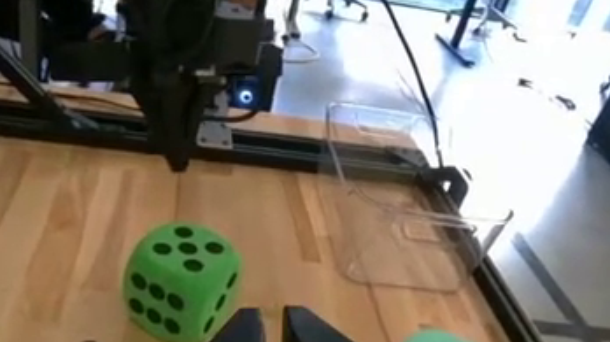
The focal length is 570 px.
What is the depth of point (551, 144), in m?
3.39
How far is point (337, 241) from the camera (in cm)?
66.8
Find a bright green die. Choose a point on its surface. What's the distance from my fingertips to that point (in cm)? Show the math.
Where the fingertips would meet: pixel (283, 339), depth ≈ 10.9 cm
Bright green die: pixel (183, 269), depth ≈ 47.1 cm
Ahead = object depth - fingertip depth = 47.1 - 10.9 = 36.2 cm
Right of the fingertips ≈ -4.7 cm
Down from the fingertips ≈ 0.4 cm
Distance = √(ahead² + right² + down²) = √(36.2² + (-4.7)² + 0.4²) = 36.5 cm
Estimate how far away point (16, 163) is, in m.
0.71
